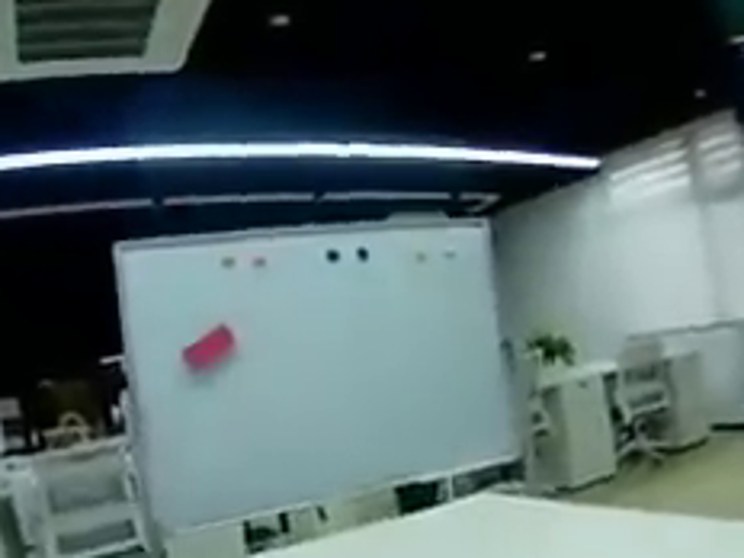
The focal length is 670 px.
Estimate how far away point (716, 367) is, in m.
4.988
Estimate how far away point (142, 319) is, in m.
1.220
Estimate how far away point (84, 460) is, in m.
2.840
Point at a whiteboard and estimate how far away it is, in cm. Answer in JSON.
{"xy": [363, 376], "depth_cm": 146.9}
